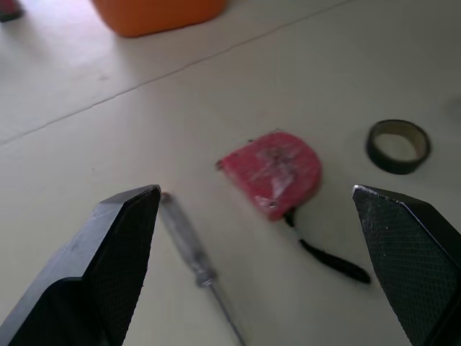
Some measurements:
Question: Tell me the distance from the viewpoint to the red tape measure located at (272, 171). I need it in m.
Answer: approx. 0.189 meters

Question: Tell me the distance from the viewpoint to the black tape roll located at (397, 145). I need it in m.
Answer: approx. 0.206 meters

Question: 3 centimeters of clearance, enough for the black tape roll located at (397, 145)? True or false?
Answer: false

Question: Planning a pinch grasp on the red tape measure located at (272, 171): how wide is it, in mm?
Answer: approx. 56 millimeters

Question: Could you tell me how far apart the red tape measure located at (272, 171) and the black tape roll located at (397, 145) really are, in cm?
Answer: approx. 9.9 centimeters

